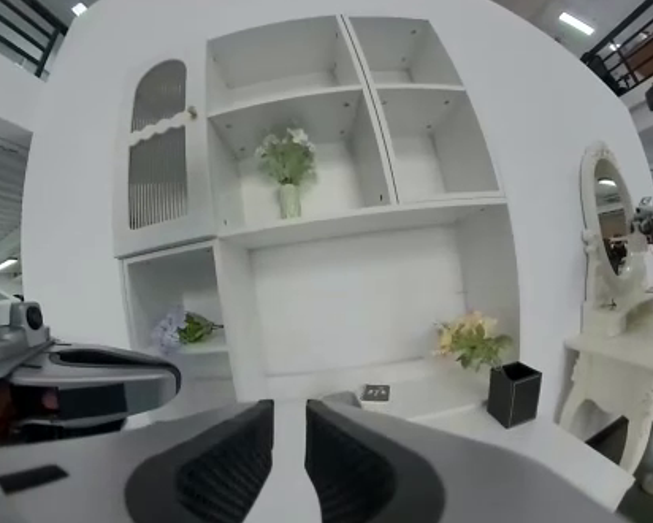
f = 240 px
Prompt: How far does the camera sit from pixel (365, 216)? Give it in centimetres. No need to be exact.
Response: 54

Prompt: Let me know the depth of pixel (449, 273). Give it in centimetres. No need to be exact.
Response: 78

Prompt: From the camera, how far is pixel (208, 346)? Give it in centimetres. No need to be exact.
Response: 49

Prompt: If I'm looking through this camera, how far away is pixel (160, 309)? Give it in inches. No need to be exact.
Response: 24

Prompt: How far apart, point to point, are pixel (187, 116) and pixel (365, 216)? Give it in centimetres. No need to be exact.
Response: 51

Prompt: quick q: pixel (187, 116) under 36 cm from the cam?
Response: No

